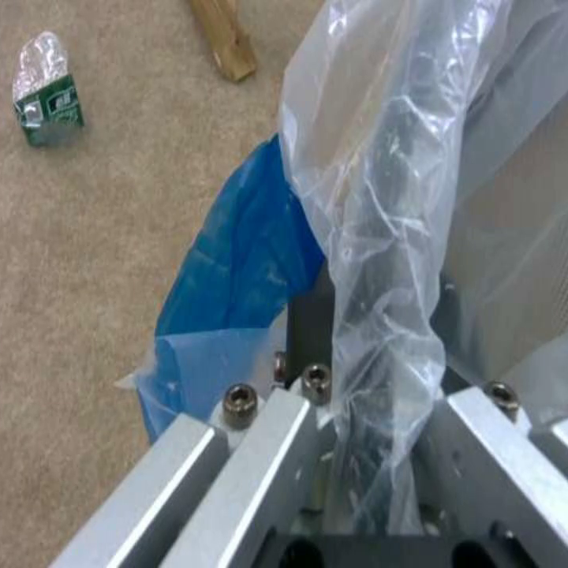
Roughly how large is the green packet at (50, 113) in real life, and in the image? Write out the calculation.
Physical span ≈ 7.9 cm
Edge pixels: (21, 127), (78, 101)
Apparent span = √((78 - 21)² + (127 - 101)²) = 63 px
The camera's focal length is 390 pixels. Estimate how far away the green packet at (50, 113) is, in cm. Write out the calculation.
Distance = focal length · physical span / apparent span = 390 · 7.9 / 63 = 48.9 cm
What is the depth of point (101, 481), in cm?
40.1
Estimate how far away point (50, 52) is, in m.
0.546
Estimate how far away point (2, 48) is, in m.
0.593
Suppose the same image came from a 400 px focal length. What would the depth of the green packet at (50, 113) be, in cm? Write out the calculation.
Distance = focal length · physical span / apparent span = 400 · 7.9 / 63 = 50.2 cm
